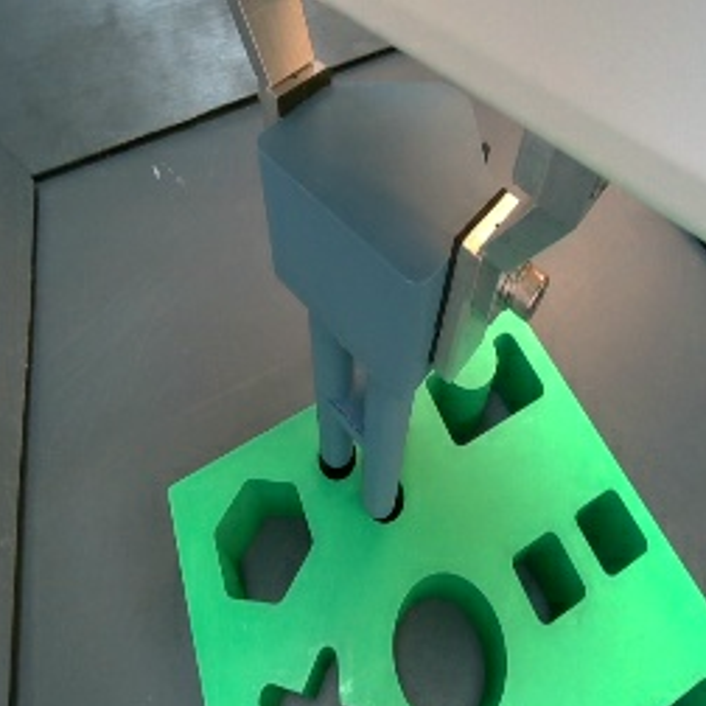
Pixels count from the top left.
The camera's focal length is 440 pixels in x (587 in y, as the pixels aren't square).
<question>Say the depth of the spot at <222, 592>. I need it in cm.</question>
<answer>It's about 21.9 cm away.</answer>
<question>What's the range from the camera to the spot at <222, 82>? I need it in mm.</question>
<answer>That's 470 mm.</answer>
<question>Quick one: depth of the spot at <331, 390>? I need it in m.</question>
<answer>It's 0.199 m away.</answer>
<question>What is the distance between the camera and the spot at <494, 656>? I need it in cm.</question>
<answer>Somewhere near 22.1 cm.</answer>
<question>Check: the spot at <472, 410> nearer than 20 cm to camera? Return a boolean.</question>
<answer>False</answer>
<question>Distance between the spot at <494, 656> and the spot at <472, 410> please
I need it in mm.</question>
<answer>About 105 mm apart.</answer>
